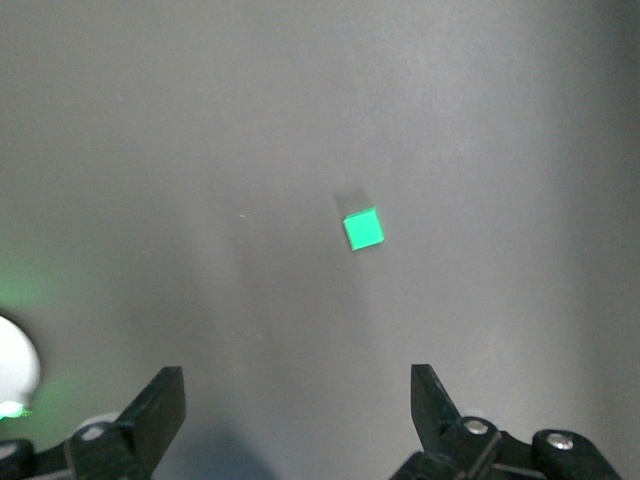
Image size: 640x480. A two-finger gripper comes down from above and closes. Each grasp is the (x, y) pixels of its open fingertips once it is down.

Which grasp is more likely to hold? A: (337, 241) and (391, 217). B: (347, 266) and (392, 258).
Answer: A

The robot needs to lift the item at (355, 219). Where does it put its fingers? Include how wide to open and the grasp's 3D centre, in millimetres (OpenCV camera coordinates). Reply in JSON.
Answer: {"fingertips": [[340, 235], [387, 219]], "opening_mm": 59, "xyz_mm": [48, -20, 456]}

